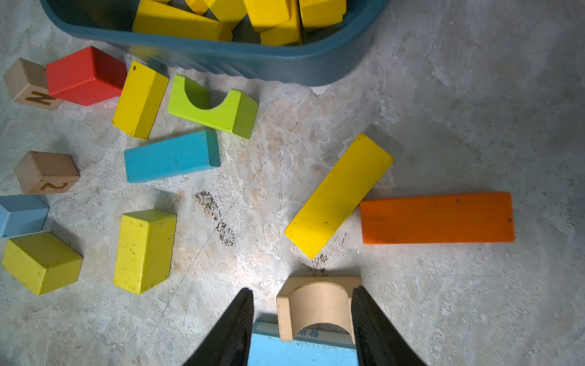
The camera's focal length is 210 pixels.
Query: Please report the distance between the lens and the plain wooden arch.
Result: 0.155 m.
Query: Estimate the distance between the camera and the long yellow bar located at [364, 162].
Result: 0.144 m.
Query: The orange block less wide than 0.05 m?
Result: Yes.
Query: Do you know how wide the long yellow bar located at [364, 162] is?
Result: 0.029 m.
